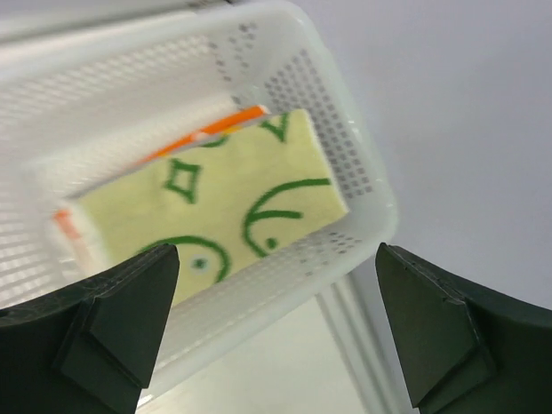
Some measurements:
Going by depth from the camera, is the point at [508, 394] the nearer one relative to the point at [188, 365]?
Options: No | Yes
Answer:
Yes
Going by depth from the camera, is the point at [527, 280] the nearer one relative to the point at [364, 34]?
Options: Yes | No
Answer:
Yes
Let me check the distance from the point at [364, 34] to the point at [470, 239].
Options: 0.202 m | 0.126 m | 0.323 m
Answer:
0.202 m
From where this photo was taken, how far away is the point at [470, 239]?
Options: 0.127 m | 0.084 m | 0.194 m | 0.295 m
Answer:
0.295 m
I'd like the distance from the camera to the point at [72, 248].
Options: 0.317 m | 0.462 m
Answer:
0.317 m
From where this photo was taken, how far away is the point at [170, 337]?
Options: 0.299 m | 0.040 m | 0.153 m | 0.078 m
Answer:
0.299 m
